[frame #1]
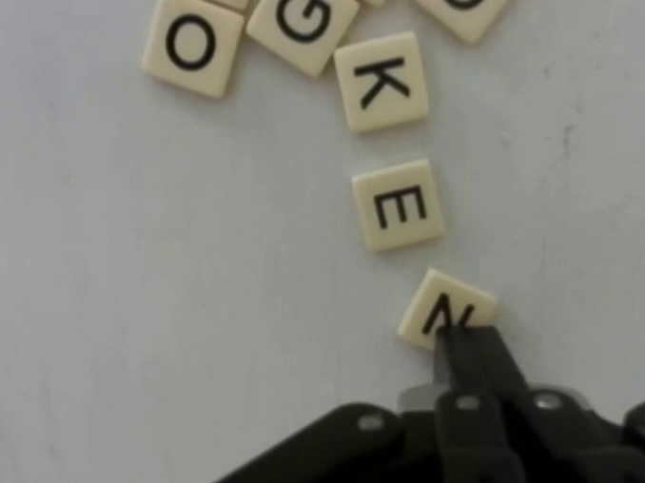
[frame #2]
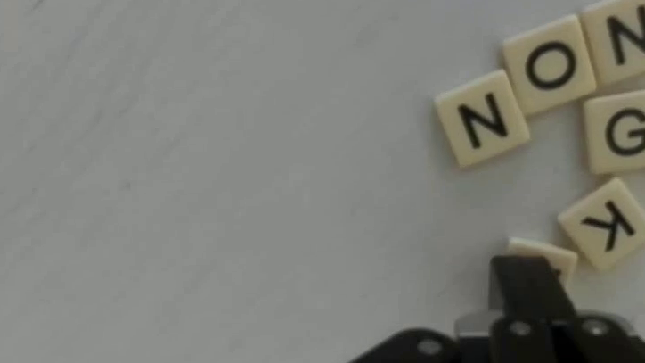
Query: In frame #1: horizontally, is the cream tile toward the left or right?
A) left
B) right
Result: A)
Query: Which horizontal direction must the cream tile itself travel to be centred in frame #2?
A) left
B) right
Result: A)
